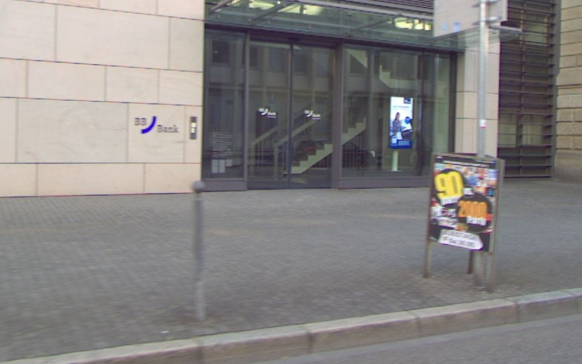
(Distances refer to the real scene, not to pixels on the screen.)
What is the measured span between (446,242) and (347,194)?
3.65 metres

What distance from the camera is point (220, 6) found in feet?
38.1

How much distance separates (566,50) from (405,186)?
8605 millimetres

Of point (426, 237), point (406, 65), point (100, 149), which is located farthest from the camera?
point (406, 65)

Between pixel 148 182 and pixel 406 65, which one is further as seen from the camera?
pixel 406 65

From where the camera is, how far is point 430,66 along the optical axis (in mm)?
41666

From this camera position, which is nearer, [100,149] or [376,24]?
[100,149]

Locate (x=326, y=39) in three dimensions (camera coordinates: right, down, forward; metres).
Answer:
(0.82, -3.23, 13.65)

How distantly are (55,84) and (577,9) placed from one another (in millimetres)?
14994

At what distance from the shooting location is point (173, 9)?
11.1m

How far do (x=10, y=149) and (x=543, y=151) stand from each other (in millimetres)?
15180

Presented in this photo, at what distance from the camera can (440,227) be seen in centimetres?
610

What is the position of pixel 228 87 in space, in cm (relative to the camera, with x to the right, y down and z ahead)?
(-368, -531, 3374)

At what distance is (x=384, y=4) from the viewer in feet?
37.4

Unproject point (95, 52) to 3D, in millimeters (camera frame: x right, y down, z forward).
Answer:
(-3653, -2323, 10453)

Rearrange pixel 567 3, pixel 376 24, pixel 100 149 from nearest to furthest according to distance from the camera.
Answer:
pixel 100 149, pixel 376 24, pixel 567 3

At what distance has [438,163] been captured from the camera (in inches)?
238

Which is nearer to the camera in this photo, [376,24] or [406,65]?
[376,24]

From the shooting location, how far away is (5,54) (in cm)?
970

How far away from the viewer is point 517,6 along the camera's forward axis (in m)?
17.3

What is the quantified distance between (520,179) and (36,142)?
1185 cm

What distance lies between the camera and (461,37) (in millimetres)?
15134

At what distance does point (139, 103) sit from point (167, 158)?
3.86ft
